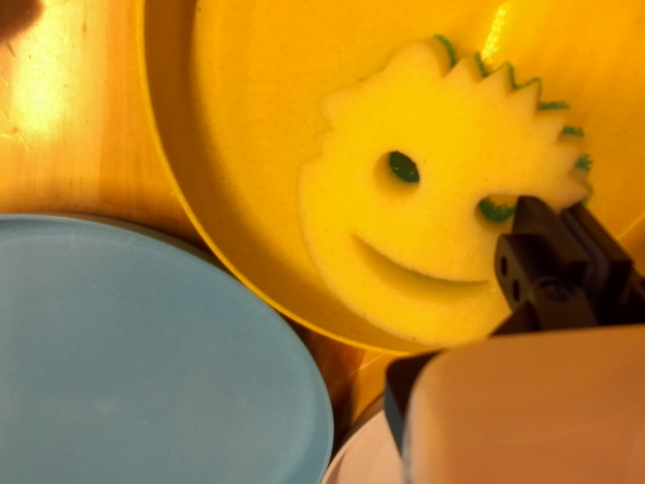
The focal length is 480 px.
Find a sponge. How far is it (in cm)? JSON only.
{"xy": [446, 141], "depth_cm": 14.8}
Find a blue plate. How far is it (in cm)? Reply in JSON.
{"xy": [121, 373], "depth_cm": 25.4}
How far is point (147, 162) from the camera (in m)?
0.205
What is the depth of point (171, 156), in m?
0.181
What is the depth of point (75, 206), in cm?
21.2
